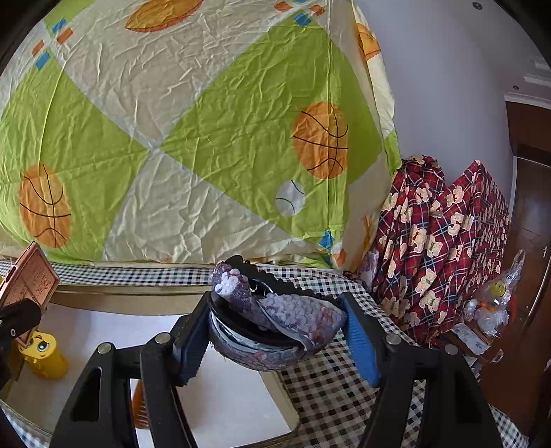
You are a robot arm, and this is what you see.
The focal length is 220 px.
(1) Assess if point (271, 176) is at a larger distance from the camera than point (393, 177).
[a] Yes
[b] No
Solution: [b]
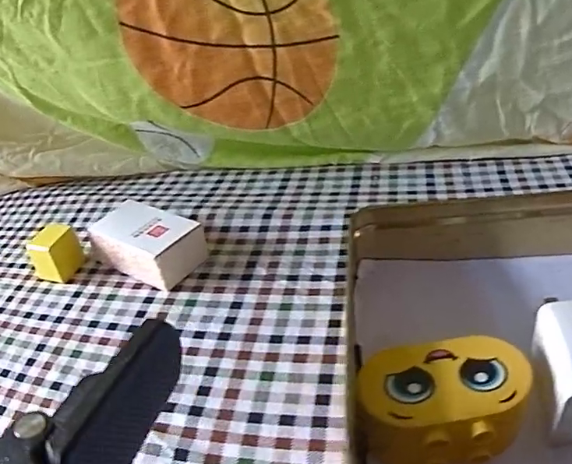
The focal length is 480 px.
(2) Assess if point (199, 342) is at a larger distance from the camera than point (164, 374).
[a] Yes
[b] No
Solution: [a]
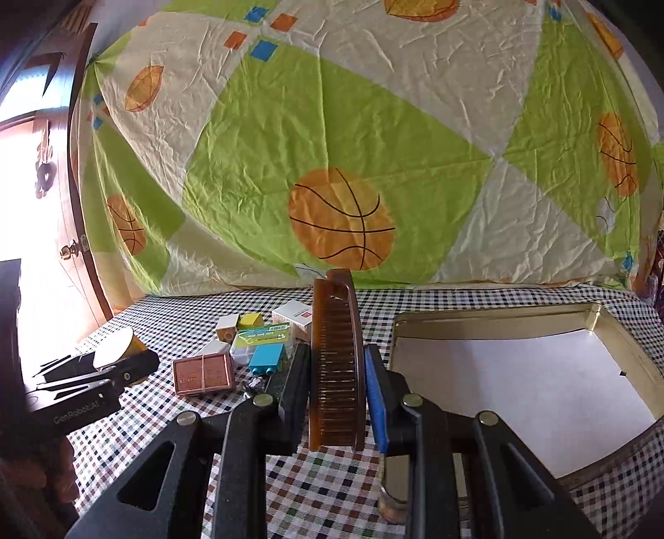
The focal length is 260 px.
(3) Assess if point (412, 376) is at a larger distance from the camera than point (117, 268).
[a] No
[b] Yes
Solution: [a]
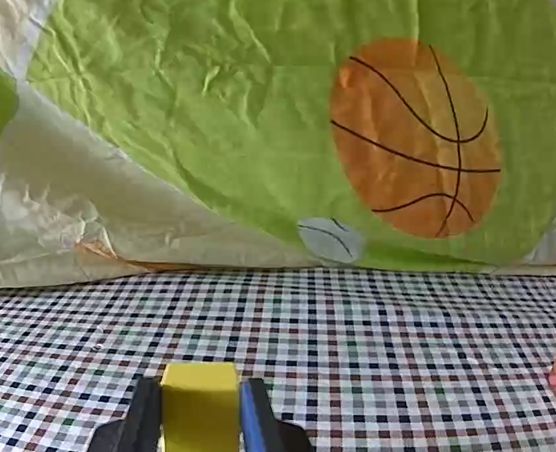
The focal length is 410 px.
(4) Assess if point (111, 253) is at a larger distance from the camera than point (75, 392).
[a] Yes
[b] No
Solution: [a]
